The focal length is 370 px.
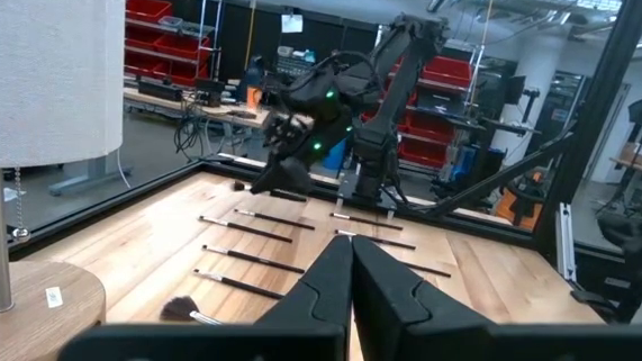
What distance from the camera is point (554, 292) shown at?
1.832 feet

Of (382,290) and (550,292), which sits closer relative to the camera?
(382,290)

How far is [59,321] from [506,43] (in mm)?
4961

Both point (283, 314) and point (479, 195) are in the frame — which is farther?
point (479, 195)

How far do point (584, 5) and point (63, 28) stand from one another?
524.3 cm

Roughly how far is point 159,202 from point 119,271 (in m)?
0.203

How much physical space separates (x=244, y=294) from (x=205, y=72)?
4533 mm

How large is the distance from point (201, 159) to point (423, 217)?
489 millimetres

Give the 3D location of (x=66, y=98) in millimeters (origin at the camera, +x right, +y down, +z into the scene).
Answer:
(-152, -49, 216)

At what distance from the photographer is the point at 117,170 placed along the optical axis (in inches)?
107.60

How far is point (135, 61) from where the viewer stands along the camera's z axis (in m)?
4.329

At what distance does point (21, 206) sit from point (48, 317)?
2.426 metres

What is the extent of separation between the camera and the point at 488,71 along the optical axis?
4338 millimetres

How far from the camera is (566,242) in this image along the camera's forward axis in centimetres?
65.4

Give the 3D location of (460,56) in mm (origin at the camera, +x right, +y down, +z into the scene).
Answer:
(1668, -1479, 4397)

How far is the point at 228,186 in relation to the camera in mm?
727

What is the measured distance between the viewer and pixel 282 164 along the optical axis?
0.589 metres

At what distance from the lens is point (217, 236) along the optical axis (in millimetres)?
518

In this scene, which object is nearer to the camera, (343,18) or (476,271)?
(476,271)

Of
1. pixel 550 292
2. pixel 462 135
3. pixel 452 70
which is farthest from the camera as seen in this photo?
pixel 452 70

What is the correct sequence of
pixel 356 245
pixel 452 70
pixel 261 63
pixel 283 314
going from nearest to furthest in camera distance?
pixel 283 314 → pixel 356 245 → pixel 261 63 → pixel 452 70

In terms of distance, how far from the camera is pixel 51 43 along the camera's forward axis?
207mm

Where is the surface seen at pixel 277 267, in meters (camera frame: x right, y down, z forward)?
(-0.057, 0.113, 0.470)
